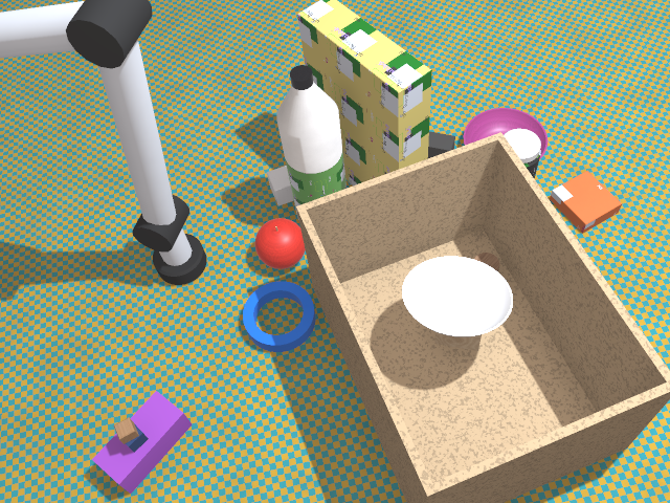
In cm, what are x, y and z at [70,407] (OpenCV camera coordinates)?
(-38.8, 22.8, 105.4)

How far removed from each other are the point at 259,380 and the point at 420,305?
267mm

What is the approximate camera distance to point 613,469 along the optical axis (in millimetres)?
947

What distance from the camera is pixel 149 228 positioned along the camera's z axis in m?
1.02

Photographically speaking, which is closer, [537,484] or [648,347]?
[648,347]

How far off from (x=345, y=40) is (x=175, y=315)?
491 mm

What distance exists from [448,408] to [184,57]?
0.87 metres

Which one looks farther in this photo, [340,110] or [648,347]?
[340,110]

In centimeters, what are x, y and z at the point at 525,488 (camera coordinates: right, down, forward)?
(24.2, 30.2, 91.4)

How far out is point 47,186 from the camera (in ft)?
4.21

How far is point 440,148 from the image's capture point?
1.22m

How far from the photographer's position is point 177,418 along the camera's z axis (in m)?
0.98

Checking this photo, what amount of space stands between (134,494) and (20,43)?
0.59 meters

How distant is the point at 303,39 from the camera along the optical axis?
1.05m

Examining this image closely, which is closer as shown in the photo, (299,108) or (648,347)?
(648,347)

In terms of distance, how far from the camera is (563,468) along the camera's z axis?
90.5cm

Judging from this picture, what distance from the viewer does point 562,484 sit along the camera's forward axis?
942 millimetres
